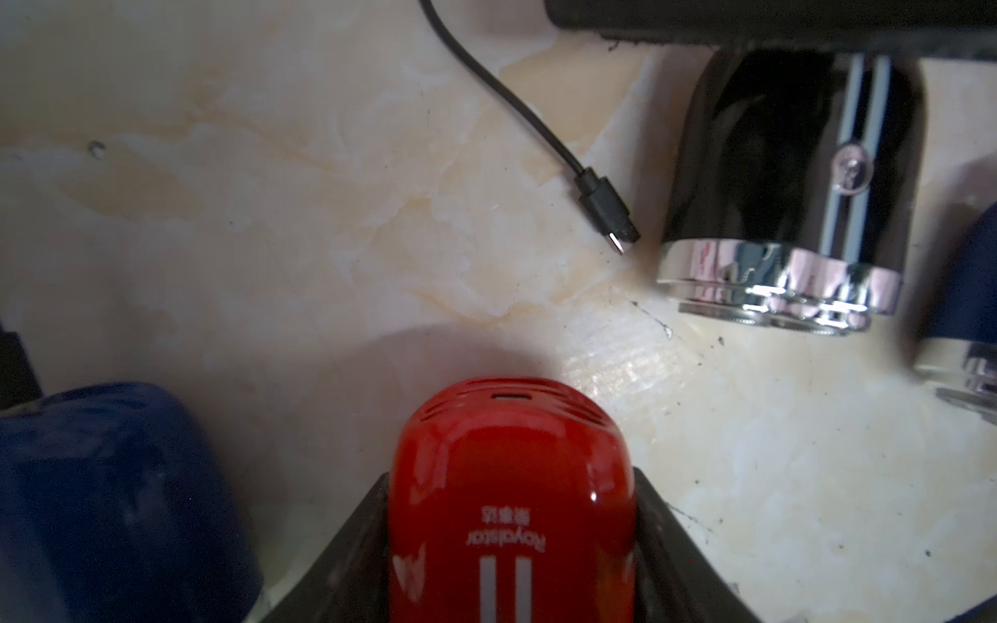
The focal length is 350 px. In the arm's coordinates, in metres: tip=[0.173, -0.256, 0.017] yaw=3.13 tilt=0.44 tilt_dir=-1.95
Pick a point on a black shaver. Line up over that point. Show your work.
Black shaver: at (788, 162)
Where the gripper would land: (501, 497)
Offset right in the image: about 0.059 m
Offset up in the image: about 0.079 m
Image right, in the arm's axes = (cos(yaw), sin(yaw)) = (cos(3.13), sin(3.13)) = (-1.000, 0.012)
Image up, in the arm's axes = (-sin(yaw), cos(yaw)) = (-0.012, -1.000)
Move = offset right * image right + offset up * image up = 0.059 * (-1.000, 0.012) + 0.079 * (-0.012, -1.000) = (-0.060, -0.078) m
Target = tip + move = (0.173, -0.256) + (-0.060, -0.078) = (0.113, -0.334) m
Distance to move = sqrt((-0.060)^2 + (-0.078)^2) = 0.098 m
Lined up already (within 0.02 m)? 0.098 >= 0.02, so no
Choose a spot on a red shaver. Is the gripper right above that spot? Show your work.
Red shaver: at (510, 443)
Where the gripper would land: (501, 497)
Offset right in the image: about -0.004 m
Offset up in the image: about 0.028 m
Image right, in the arm's axes = (cos(yaw), sin(yaw)) = (cos(3.13), sin(3.13)) = (-1.000, 0.012)
Image up, in the arm's axes = (-sin(yaw), cos(yaw)) = (-0.012, -1.000)
Move = offset right * image right + offset up * image up = -0.004 * (-1.000, 0.012) + 0.028 * (-0.012, -1.000) = (0.004, -0.028) m
Target = tip + move = (0.173, -0.256) + (0.004, -0.028) = (0.177, -0.284) m
Distance to move = sqrt(0.004^2 + (-0.028)^2) = 0.028 m
Lined up (within 0.02 m)? 0.028 >= 0.02, so no
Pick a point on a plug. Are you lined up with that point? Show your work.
Plug: at (605, 208)
Where the gripper would land: (501, 497)
Offset right in the image: about 0.029 m
Offset up in the image: about 0.073 m
Image right, in the arm's axes = (cos(yaw), sin(yaw)) = (cos(3.13), sin(3.13)) = (-1.000, 0.012)
Image up, in the arm's axes = (-sin(yaw), cos(yaw)) = (-0.012, -1.000)
Move = offset right * image right + offset up * image up = 0.029 * (-1.000, 0.012) + 0.073 * (-0.012, -1.000) = (-0.030, -0.073) m
Target = tip + move = (0.173, -0.256) + (-0.030, -0.073) = (0.143, -0.329) m
Distance to move = sqrt((-0.030)^2 + (-0.073)^2) = 0.079 m
Lined up (within 0.02 m)? 0.079 >= 0.02, so no
